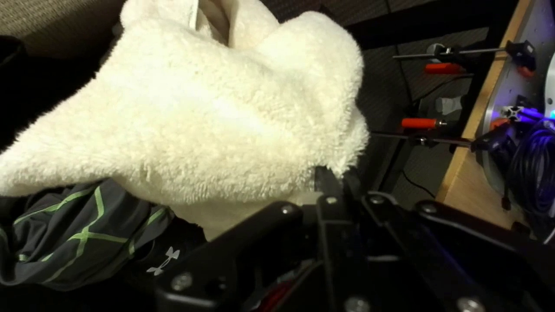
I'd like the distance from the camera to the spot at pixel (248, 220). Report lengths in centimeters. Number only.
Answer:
11.4
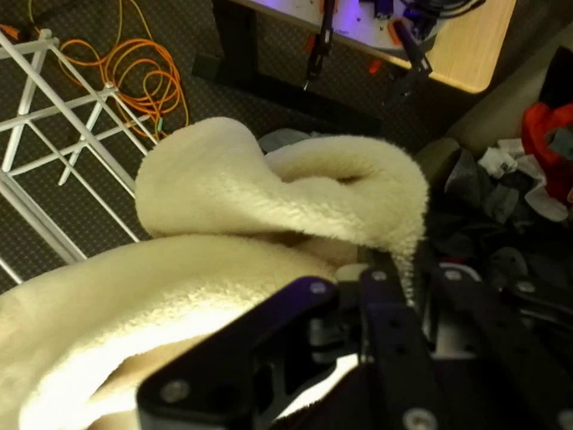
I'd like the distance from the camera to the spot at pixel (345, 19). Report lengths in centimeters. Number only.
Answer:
70.6
